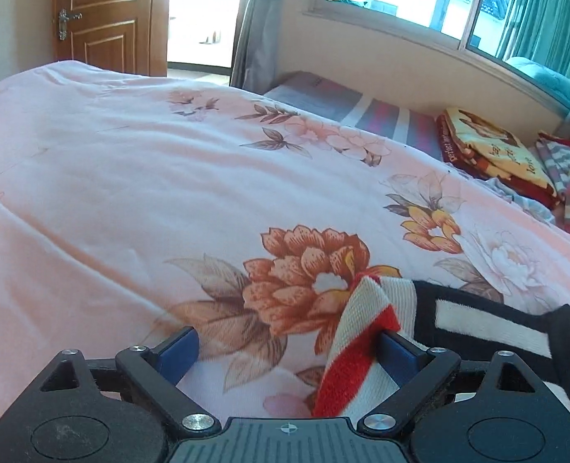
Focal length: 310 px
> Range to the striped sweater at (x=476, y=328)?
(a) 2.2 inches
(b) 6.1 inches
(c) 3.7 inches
(b)
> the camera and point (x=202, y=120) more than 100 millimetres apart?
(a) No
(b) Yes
(b)
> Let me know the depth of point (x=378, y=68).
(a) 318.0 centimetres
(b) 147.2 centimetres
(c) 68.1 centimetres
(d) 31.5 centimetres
(b)
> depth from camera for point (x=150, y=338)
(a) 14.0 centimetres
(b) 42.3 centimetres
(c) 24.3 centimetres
(a)
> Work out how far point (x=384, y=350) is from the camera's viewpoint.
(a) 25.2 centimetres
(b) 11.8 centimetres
(b)
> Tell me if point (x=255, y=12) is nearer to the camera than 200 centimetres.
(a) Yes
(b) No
(a)
